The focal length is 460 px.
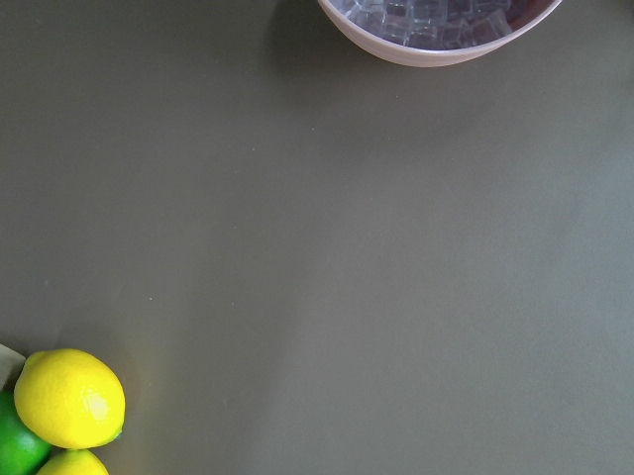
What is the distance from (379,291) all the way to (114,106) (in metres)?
0.279

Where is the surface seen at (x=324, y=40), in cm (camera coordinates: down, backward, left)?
(-16.7, -39.0, -0.5)

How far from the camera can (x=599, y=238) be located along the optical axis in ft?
1.242

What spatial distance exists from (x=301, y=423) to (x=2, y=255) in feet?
0.978

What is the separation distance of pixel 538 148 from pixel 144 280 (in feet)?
1.153

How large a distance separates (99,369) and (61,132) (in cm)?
20.6

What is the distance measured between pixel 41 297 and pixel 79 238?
61 millimetres

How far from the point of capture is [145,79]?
1.301 feet

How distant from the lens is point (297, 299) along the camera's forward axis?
1.275 ft

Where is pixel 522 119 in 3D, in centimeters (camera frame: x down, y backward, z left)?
(-9.8, -38.3, -17.1)

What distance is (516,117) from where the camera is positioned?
0.383 meters

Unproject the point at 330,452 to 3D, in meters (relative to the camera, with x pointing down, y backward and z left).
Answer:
(0.183, -0.385, -0.010)

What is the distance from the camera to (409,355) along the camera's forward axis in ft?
1.259

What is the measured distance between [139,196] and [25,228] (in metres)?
0.105

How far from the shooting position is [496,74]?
1.260 feet

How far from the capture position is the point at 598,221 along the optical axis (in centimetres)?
37.9

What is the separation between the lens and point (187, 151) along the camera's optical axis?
1.293ft

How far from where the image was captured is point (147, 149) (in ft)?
1.298
